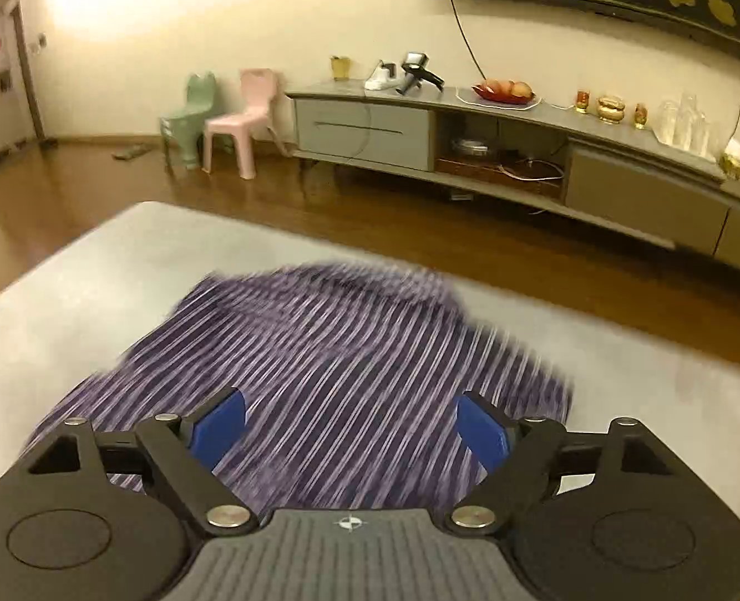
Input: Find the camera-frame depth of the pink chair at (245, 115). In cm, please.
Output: 203.9 centimeters
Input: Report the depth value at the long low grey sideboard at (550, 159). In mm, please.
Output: 1414 millimeters
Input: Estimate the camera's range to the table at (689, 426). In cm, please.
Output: 28.8 centimeters
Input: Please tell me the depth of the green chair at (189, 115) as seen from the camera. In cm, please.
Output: 213.1 centimeters
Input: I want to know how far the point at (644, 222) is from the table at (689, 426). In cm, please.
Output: 117.1 centimeters
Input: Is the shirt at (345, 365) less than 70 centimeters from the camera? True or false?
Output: true
